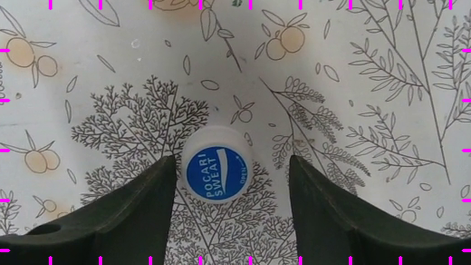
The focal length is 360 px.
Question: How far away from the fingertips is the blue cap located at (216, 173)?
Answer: around 0.9 cm

